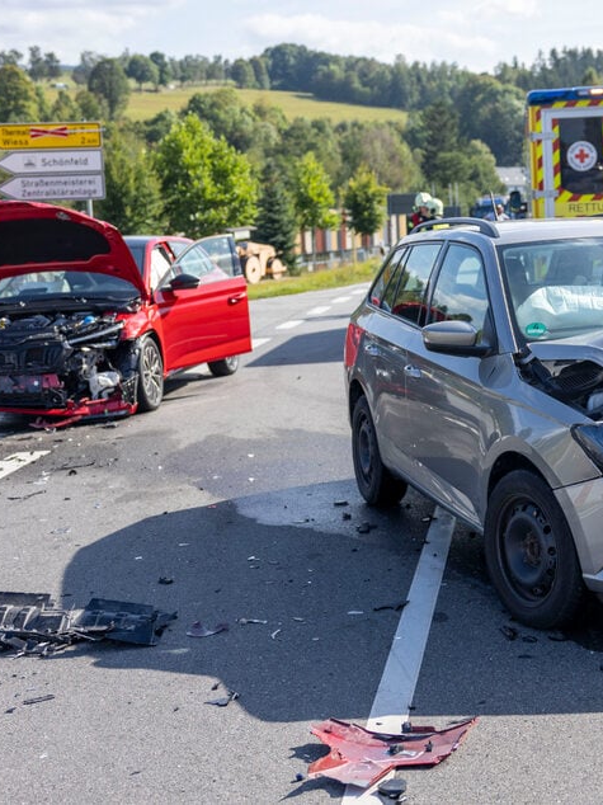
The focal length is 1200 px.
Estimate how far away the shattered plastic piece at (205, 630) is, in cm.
542.6
